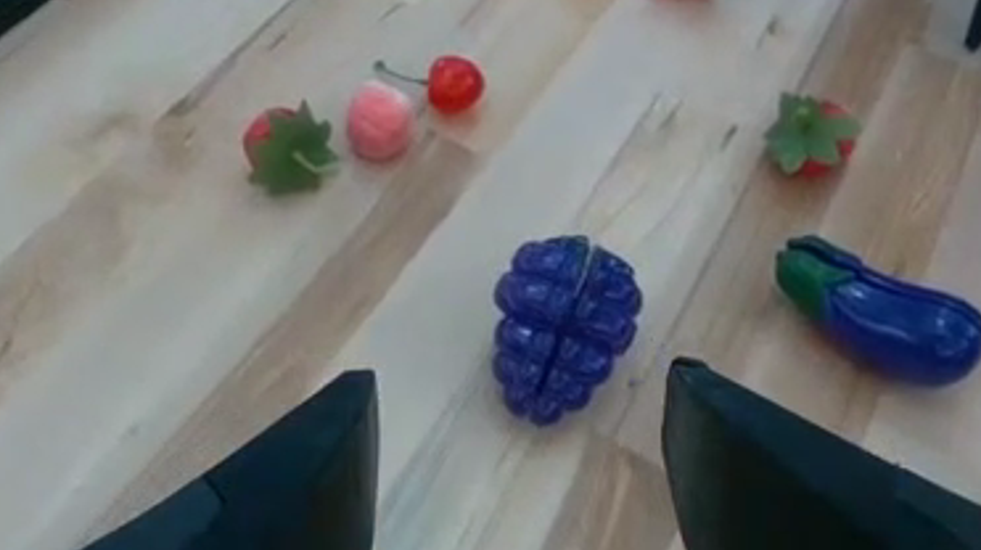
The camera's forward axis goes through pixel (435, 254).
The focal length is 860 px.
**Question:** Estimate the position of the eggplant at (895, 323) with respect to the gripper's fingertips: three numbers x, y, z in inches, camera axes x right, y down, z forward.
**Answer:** (5.9, 0.2, 7.4)

